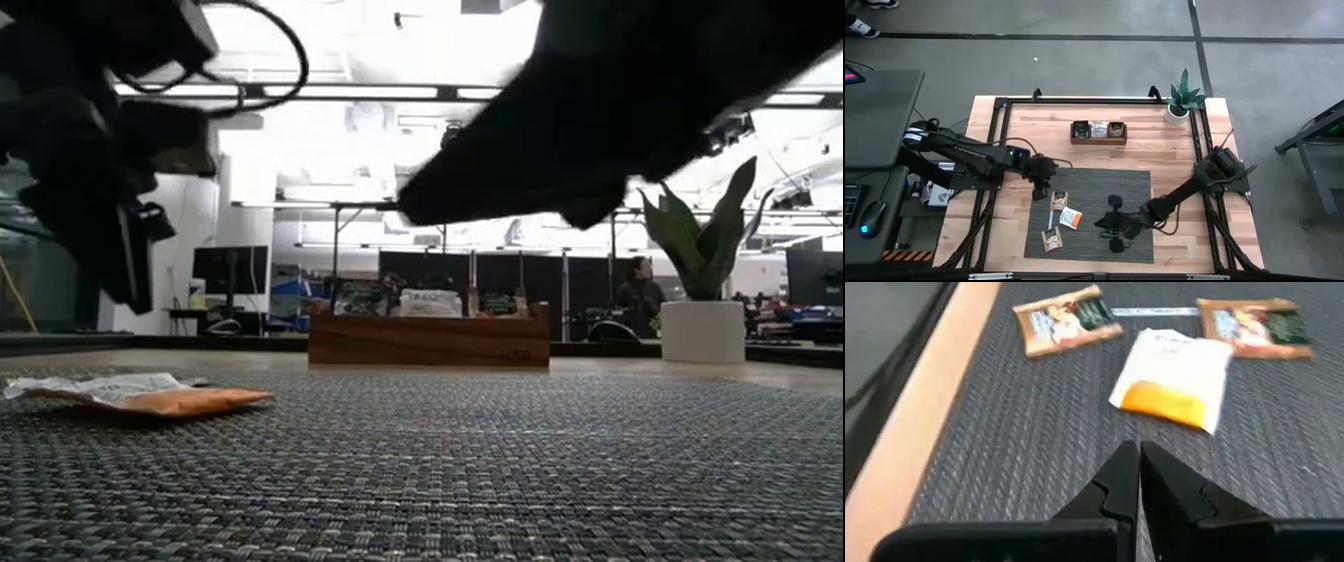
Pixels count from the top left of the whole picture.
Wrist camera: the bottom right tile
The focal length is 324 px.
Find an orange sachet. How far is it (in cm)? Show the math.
Location: (1175, 382)
Edges: (1126, 362), (1224, 390)
Size in the image = √((1224 - 1126)² + (390 - 362)²) = 102 px
Physical size ≈ 6.9 cm
Distance from the camera = focal length × physical size / size in the image = 324 × 6.9 / 102 = 21.9 cm
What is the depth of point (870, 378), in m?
0.239
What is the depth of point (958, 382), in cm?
23.5
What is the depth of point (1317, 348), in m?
0.239
